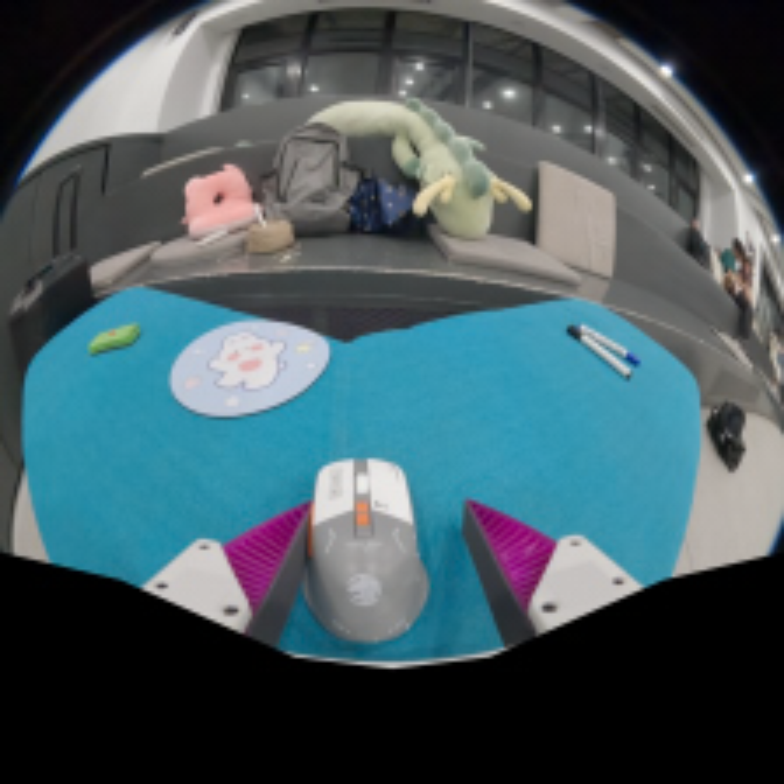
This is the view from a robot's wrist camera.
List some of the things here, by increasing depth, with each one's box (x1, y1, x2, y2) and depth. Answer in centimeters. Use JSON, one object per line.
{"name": "round mouse pad", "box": [172, 318, 329, 416], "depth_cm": 31.9}
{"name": "gray cushion", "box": [150, 228, 248, 266], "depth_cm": 70.2}
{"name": "beige pouch", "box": [245, 220, 294, 256], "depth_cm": 72.2}
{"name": "green dragon plush toy", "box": [308, 98, 532, 238], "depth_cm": 75.8}
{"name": "gray backpack", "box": [262, 122, 360, 234], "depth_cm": 81.4}
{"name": "gray cushion", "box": [427, 224, 581, 287], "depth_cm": 82.5}
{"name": "pink pillow", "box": [182, 164, 256, 238], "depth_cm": 85.6}
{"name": "dark blue bag", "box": [350, 175, 420, 234], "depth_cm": 90.7}
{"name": "gray cushion", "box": [536, 161, 616, 276], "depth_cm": 98.8}

